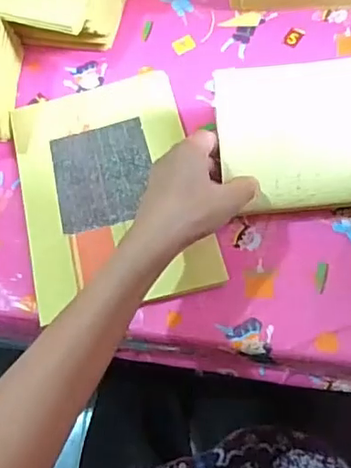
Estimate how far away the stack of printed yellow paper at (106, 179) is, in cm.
51.2
